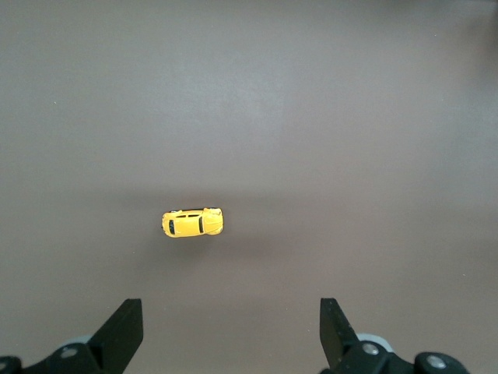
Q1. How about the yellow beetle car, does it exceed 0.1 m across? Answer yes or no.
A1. no

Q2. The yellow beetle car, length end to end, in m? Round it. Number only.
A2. 0.10

